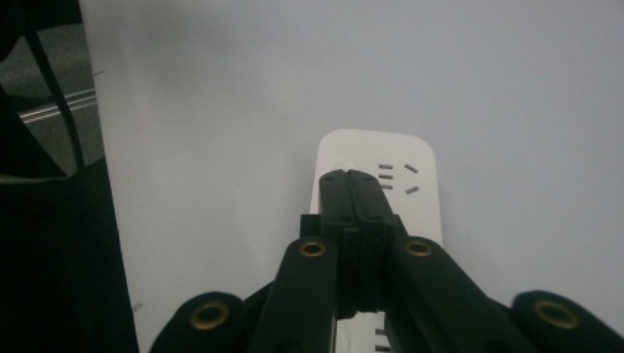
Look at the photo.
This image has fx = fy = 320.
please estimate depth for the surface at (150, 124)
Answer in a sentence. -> The distance between the lens and the surface at (150, 124) is 23.1cm.
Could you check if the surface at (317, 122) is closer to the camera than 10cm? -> Nope
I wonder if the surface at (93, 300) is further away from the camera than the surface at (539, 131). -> Nope
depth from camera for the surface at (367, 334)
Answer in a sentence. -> Measured from the camera, the surface at (367, 334) is 13.4cm away.
